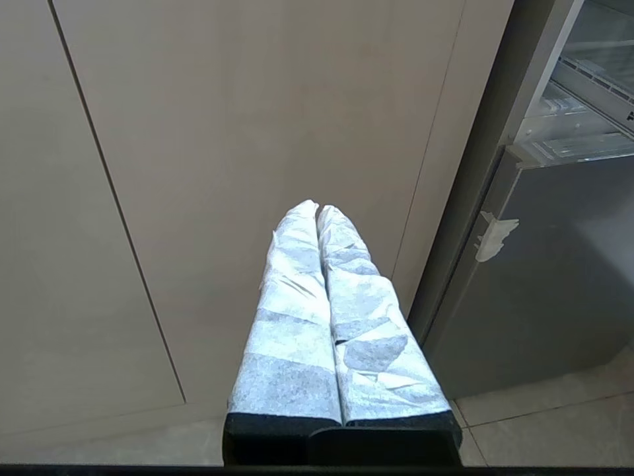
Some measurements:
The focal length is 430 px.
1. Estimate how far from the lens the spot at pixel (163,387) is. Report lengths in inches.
Maybe 39.8 in.
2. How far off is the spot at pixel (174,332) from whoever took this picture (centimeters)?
I'd say 88.3 cm.
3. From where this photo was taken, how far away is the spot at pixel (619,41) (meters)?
Maybe 0.655 m.
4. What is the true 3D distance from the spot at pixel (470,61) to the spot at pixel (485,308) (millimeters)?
~556 mm
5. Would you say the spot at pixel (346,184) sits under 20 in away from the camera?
Nope.
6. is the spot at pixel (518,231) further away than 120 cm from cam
Nope.
